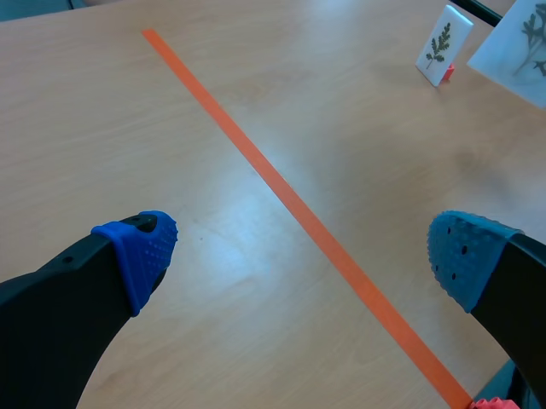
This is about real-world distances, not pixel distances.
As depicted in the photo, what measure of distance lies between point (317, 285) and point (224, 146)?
180 millimetres

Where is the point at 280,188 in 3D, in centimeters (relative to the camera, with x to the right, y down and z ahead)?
(0.5, -2.3, 34.9)

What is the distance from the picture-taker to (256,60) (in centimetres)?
45.3

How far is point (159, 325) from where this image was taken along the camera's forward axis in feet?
0.87

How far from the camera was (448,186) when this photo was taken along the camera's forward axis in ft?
1.24

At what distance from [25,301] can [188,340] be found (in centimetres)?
22.1

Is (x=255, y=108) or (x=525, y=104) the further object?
(x=525, y=104)

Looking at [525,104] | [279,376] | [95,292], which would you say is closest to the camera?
[95,292]

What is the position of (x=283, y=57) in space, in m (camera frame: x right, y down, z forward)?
(0.011, -0.213, 0.464)

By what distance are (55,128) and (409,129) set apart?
1.340 ft

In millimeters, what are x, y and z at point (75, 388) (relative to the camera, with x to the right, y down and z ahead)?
(-44, 39, 74)

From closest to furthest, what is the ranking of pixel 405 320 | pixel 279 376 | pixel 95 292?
pixel 95 292 < pixel 279 376 < pixel 405 320

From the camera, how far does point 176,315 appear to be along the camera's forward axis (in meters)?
0.27

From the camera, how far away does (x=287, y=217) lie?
0.33 m

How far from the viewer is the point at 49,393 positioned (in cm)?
6.6

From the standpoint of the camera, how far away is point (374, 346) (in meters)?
0.28

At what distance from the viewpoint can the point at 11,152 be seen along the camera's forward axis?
1.094ft

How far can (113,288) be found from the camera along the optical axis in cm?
8.4

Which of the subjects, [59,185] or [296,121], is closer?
[59,185]

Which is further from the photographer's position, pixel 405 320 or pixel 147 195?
pixel 147 195

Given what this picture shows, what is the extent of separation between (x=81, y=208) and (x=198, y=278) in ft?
0.43

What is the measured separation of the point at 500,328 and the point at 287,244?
0.773 feet

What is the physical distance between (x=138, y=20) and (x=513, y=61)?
0.46 meters
